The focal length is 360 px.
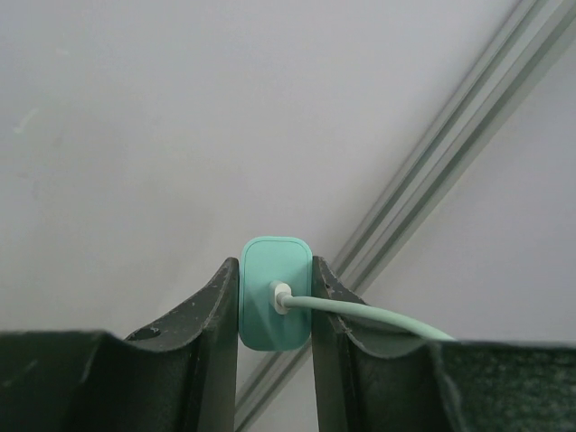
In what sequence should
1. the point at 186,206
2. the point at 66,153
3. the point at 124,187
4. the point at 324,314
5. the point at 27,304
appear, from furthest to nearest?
1. the point at 27,304
2. the point at 186,206
3. the point at 124,187
4. the point at 66,153
5. the point at 324,314

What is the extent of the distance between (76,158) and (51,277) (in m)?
0.123

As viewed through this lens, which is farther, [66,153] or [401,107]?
[401,107]

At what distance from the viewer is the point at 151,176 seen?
265mm

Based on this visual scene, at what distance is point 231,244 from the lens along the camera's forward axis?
32.1 centimetres

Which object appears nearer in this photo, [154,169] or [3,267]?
[154,169]

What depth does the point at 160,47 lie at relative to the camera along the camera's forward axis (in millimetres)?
221

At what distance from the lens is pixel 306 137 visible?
0.918 ft

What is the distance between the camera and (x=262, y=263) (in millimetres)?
127

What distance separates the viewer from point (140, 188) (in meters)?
0.268

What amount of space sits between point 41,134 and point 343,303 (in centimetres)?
23.8

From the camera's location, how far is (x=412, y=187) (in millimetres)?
312

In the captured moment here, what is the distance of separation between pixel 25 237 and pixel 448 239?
34.7 cm

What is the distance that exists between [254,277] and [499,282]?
0.843ft

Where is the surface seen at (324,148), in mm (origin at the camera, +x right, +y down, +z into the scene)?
(29, -55, 289)

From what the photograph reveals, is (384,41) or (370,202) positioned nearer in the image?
(384,41)

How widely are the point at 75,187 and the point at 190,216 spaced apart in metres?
0.086

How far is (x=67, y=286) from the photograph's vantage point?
310 millimetres

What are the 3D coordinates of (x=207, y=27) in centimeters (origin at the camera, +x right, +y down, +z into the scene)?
(-5.0, -11.8, 22.1)

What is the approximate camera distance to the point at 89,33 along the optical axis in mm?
208

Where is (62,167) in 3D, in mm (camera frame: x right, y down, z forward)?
(-158, -34, 246)

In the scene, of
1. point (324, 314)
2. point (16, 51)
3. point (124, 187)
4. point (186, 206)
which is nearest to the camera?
point (324, 314)

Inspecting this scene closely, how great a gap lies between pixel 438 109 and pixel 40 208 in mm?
320
